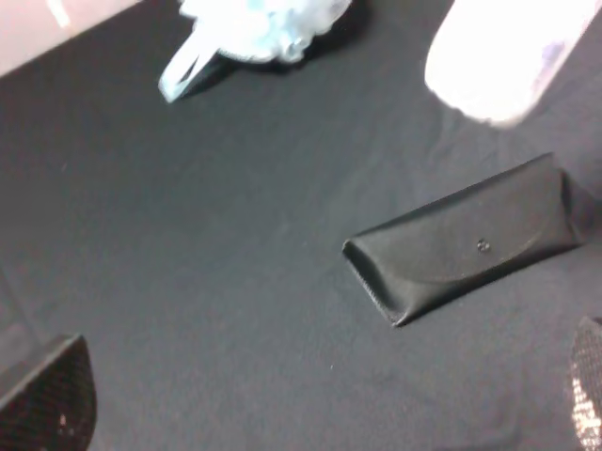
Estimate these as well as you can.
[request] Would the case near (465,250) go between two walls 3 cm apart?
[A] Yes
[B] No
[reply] B
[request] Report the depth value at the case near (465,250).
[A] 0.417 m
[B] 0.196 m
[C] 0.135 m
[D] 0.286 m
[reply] A
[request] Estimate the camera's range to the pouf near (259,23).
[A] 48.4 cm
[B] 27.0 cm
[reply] A
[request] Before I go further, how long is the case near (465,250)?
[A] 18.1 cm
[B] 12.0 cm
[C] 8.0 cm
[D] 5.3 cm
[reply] A
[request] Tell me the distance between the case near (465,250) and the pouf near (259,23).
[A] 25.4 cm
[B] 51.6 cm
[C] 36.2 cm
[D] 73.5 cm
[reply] A
